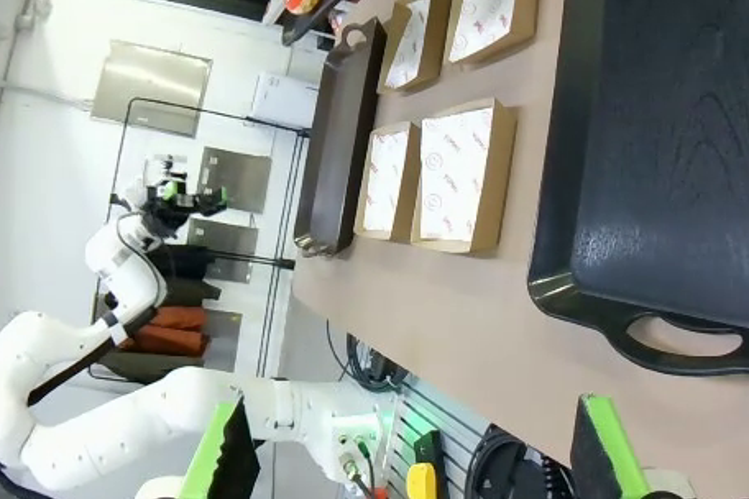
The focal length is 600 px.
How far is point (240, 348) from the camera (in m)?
4.217
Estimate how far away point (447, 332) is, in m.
0.602
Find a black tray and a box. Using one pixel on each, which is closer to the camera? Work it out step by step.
Black tray: pixel (731, 166), depth ≈ 31.2 cm
Box: pixel (490, 166), depth ≈ 53.6 cm
Compare the depths: 31.2 < 53.6
Closer to the camera: black tray
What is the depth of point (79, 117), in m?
3.522
